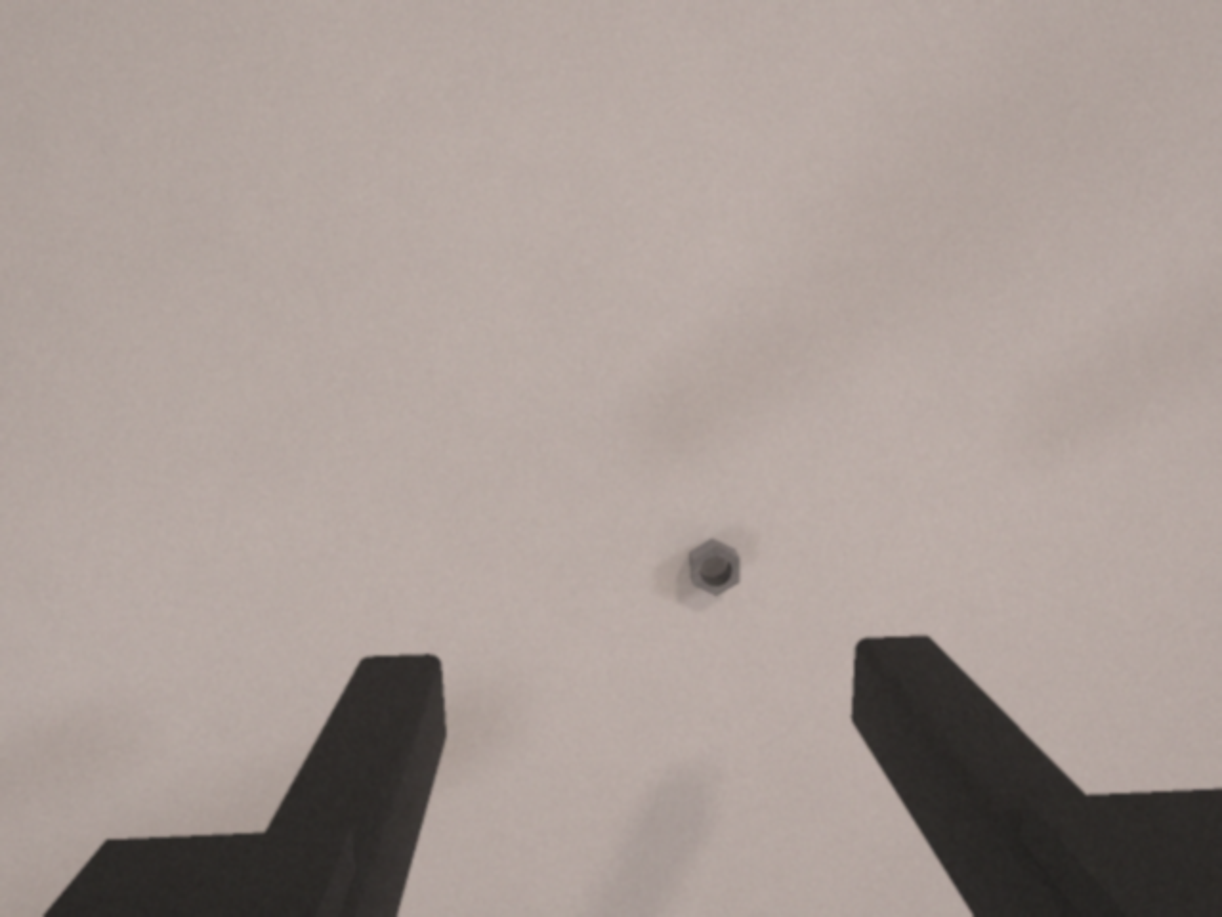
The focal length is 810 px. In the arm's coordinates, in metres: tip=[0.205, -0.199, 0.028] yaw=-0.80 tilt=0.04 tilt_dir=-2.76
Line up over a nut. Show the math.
Nut: pixel (720, 579)
Spot straight below the gripper: (632, 571)
Error right in the image ≈ 0.018 m
Error up in the image ≈ -0.001 m
Image right, in the arm's axes = (cos(yaw), sin(yaw)) = (cos(-0.80), sin(-0.80)) = (0.697, -0.717)
Image up, in the arm's axes = (-sin(yaw), cos(yaw)) = (0.717, 0.697)
Move = error right × image right + error up × image up = 0.018 × (0.697, -0.717) + (-0.001) × (0.717, 0.697) = (0.012, -0.014) m
Goal = tip + move = (0.205, -0.199) + (0.012, -0.014) = (0.217, -0.213) m
Length of the move = √(0.012² + (-0.014)²) = 0.018 m
Lined up before the move (within 0.02 m)? 0.018 < 0.02, so yes
